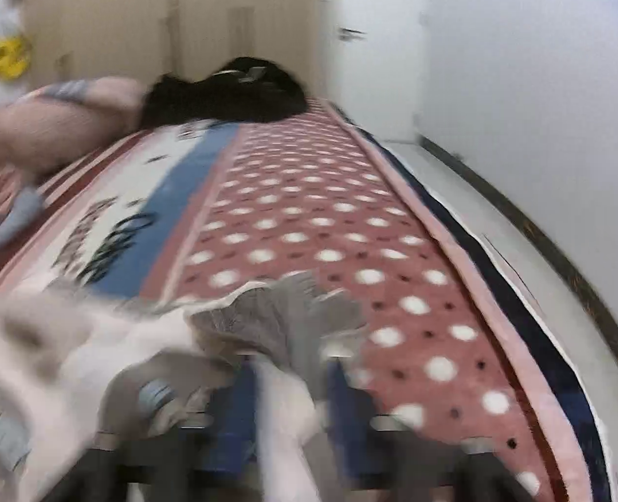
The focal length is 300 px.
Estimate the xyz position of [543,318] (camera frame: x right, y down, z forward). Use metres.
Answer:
(0.217, 0.052, 0.210)

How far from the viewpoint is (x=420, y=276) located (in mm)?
245

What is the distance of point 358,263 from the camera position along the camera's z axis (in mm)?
259

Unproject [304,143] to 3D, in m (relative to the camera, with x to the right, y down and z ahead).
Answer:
(-0.008, -0.223, 0.598)

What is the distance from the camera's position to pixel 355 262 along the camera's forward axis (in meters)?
0.260

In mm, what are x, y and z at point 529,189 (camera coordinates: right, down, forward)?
(1242, -389, 1346)

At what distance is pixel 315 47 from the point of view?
1.615 metres

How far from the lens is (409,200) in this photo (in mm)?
378

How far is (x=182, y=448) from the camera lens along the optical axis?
0.059 metres

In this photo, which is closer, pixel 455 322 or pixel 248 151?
pixel 455 322

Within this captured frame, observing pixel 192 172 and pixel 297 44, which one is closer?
pixel 192 172

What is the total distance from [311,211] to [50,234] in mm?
400

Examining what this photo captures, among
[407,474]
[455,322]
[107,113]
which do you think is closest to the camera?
[407,474]

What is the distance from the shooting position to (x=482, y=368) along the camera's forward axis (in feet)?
0.547

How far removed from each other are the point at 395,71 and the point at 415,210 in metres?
2.509

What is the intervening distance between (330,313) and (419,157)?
247.4cm

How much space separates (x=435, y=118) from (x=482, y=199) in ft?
3.160

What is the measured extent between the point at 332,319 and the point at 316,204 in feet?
0.711

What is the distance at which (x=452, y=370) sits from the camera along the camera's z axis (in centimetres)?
16.9

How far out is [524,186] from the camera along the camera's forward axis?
1390 mm

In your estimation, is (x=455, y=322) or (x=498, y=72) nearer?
(x=455, y=322)

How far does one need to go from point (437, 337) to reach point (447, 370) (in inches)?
1.12

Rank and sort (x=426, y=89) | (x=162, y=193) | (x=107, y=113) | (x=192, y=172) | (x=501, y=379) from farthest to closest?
(x=426, y=89), (x=107, y=113), (x=192, y=172), (x=162, y=193), (x=501, y=379)
